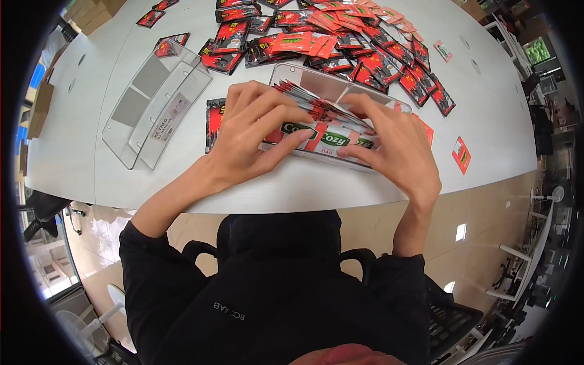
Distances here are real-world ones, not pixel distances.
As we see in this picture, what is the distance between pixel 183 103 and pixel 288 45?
20.1 centimetres

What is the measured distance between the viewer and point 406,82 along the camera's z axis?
326 millimetres

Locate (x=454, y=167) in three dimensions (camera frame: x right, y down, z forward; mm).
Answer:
(373, -5, 343)

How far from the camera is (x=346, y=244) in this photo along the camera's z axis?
1.110 meters

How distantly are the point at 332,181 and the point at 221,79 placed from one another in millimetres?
262

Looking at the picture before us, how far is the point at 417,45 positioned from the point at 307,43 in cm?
30.0

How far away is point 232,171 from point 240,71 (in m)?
0.203

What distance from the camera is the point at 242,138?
167 mm

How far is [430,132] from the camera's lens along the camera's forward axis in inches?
12.87

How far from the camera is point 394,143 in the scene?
0.186 meters

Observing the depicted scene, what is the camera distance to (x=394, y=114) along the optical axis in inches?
7.35

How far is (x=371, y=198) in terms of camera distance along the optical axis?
0.306 meters

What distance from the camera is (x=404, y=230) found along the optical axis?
0.276 meters

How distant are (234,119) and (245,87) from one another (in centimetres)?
3.3

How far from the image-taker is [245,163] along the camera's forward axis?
19.1 cm

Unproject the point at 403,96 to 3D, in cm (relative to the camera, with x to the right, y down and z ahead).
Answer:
(21.3, -15.2, 32.8)

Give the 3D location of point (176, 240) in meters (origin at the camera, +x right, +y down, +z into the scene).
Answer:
(-0.749, 0.430, 0.881)

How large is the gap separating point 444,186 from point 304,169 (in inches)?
13.21
